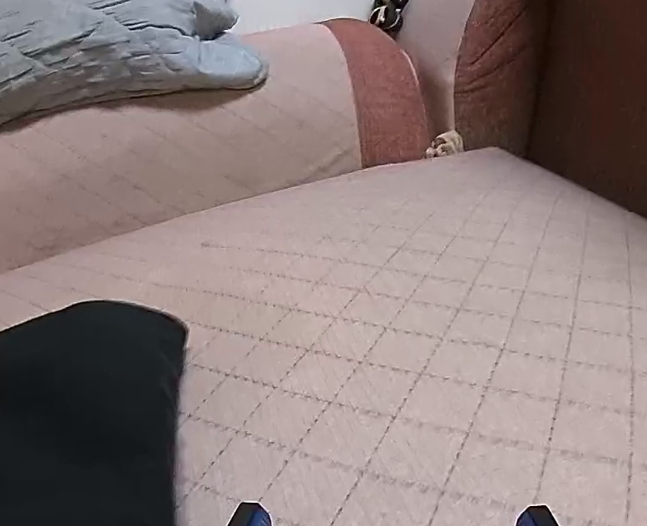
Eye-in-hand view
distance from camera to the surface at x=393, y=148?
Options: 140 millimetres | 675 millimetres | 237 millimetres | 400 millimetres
675 millimetres

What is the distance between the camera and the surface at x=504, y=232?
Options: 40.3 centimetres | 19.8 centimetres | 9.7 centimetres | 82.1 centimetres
40.3 centimetres

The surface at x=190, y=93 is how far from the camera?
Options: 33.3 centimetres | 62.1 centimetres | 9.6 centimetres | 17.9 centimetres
62.1 centimetres

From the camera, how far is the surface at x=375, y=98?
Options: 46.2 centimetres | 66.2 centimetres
66.2 centimetres

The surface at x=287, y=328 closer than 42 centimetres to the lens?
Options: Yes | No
Yes

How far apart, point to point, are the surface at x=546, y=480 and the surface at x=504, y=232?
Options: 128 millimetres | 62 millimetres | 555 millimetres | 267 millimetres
267 millimetres

